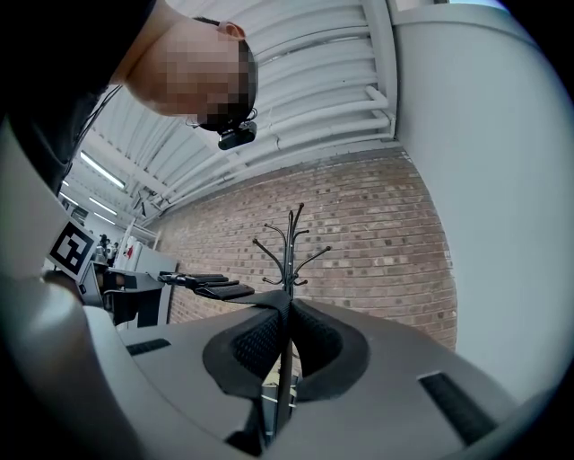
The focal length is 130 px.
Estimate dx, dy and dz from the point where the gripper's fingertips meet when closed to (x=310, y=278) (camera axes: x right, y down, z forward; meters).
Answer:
(0.144, 0.248, 0.728)

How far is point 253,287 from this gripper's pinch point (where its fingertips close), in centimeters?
96.8

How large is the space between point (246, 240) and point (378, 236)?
103.5 cm

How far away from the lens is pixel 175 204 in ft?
7.996

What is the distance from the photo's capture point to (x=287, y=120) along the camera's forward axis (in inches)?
36.08

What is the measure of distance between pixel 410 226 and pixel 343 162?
796mm

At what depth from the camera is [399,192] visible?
809mm

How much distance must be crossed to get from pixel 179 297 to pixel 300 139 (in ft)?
6.994

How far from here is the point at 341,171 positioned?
42.74 inches

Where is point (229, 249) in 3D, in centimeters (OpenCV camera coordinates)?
(-57.4, 16.5, 121.8)

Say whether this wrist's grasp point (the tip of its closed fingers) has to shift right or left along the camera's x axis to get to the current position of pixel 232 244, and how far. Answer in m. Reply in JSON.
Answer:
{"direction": "left", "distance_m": 0.530}

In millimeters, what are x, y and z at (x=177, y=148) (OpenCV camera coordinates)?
(-1665, -1236, 1470)

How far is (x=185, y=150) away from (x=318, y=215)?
2.122 meters

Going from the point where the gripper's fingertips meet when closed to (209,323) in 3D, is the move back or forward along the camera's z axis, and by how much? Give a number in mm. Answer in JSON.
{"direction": "back", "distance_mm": 50}

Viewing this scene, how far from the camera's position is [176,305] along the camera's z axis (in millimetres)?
1242

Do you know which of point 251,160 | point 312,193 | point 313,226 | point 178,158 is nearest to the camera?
point 313,226

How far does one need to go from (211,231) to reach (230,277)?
0.684 m

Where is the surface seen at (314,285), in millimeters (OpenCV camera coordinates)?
(156, 334, 808)

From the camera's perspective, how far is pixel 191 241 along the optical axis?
1.566m

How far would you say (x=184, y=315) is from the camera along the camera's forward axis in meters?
1.125

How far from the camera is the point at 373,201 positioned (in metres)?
0.869

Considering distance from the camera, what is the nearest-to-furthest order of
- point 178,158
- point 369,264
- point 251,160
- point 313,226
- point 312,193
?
1. point 369,264
2. point 313,226
3. point 312,193
4. point 251,160
5. point 178,158

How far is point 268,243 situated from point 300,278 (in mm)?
380

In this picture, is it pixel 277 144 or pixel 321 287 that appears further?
pixel 277 144

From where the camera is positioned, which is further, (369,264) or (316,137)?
(316,137)

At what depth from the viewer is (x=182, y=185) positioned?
1.823m
